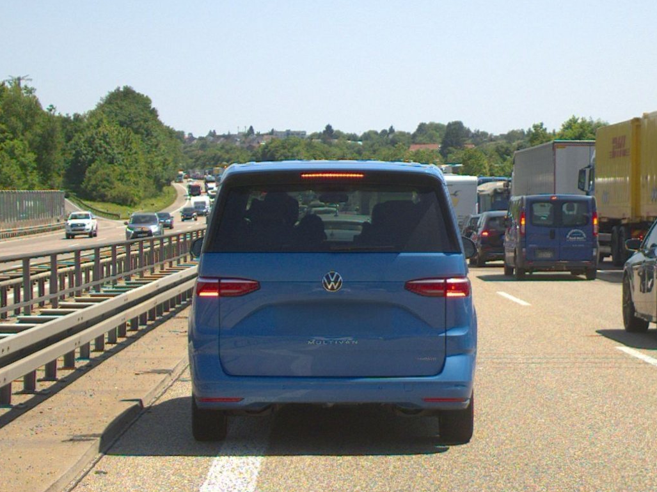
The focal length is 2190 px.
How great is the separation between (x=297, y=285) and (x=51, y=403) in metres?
3.74

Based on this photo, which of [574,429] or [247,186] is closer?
[247,186]

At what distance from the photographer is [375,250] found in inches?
549

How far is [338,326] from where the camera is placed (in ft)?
45.2

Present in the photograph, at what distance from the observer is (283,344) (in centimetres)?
1378

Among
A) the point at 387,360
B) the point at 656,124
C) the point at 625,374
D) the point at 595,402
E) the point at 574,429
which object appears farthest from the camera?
the point at 656,124

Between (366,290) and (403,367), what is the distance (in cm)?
55

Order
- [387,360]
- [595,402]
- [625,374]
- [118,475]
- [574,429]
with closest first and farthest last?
[118,475]
[387,360]
[574,429]
[595,402]
[625,374]

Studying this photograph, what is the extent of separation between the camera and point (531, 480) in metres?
12.8

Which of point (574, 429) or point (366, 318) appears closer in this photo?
point (366, 318)

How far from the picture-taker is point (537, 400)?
18.1m

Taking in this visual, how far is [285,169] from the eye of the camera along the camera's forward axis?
14.0 meters

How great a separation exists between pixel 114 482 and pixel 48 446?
51.5 inches

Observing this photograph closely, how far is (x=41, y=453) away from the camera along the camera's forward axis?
1335cm

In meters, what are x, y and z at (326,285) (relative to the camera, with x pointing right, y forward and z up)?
(-0.01, 13.74, -0.25)

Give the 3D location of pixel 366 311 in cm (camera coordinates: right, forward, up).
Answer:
(24, 1379, -41)

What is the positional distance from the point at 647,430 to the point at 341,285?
120 inches

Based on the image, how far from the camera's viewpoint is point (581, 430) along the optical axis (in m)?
15.7

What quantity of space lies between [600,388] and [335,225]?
5735 mm

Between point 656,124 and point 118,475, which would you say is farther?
point 656,124

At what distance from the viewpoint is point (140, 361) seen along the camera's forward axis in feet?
70.2

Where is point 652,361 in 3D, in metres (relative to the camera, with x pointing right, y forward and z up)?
(3.39, 22.89, -1.20)

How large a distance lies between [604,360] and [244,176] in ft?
31.7
